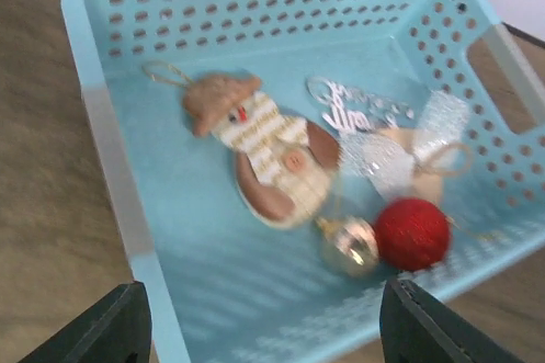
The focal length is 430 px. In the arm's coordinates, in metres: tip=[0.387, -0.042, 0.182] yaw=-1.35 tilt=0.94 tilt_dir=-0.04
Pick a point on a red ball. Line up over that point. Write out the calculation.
Red ball: pixel (411, 229)
Going straight down, the gripper lands at: (169, 340)
Offset right in the picture: about 0.138 m
Offset up in the picture: about 0.061 m
Picture right, in the arm's axes = (cos(yaw), sin(yaw)) = (cos(-1.35), sin(-1.35)) = (0.219, -0.976)
Picture up, in the arm's axes = (-sin(yaw), cos(yaw)) = (0.976, 0.219)
Move = offset right * picture right + offset up * picture up = 0.138 * (0.219, -0.976) + 0.061 * (0.976, 0.219) = (0.090, -0.121) m
New position = tip + move = (0.387, -0.042) + (0.090, -0.121) = (0.477, -0.163) m
Distance to move = sqrt(0.090^2 + (-0.121)^2) = 0.151 m
Lined up already (within 0.02 m)? 0.151 >= 0.02, so no
